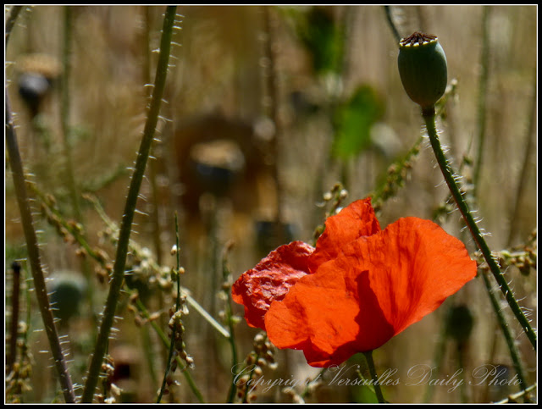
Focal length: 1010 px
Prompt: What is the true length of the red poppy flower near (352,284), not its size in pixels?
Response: 53 mm

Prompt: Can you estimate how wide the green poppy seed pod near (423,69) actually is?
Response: 11 mm

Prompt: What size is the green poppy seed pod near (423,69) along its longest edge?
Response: 18 mm

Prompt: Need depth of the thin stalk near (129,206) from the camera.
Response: 237 mm

